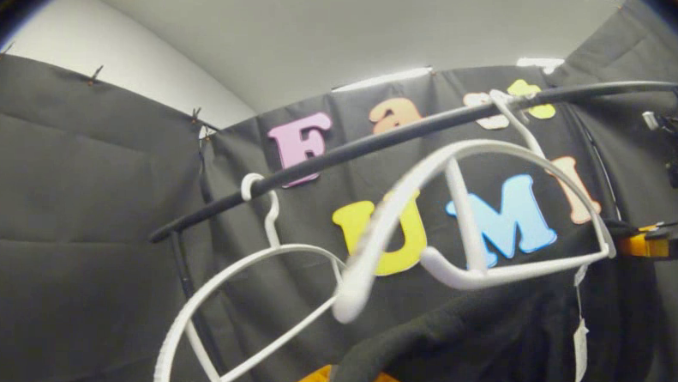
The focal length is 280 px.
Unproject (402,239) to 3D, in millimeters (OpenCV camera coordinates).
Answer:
(212, 182, 882)

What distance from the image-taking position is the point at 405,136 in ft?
0.853

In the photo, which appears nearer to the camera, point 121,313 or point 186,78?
point 121,313

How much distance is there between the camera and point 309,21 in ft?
6.307

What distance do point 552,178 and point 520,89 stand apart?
50.2cm

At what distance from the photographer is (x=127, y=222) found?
671 mm

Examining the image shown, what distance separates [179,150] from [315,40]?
5.974ft

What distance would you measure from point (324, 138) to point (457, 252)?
74.2 cm

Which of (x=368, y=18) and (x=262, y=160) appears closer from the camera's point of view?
(x=262, y=160)

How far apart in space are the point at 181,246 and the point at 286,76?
8.733ft

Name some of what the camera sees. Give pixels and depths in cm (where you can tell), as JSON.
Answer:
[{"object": "white hanger", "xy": [481, 205]}, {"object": "black garment", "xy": [481, 342]}, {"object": "black rail", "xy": [344, 153], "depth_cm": 27.4}]

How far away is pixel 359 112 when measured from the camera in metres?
1.174

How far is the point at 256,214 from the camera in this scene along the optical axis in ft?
3.457

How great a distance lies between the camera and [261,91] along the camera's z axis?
2.663m

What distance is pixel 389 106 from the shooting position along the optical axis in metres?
1.147

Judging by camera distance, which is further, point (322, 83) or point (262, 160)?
point (322, 83)

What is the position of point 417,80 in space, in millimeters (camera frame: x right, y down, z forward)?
(361, -606, 1172)

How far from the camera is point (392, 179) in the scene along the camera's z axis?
99.9 centimetres
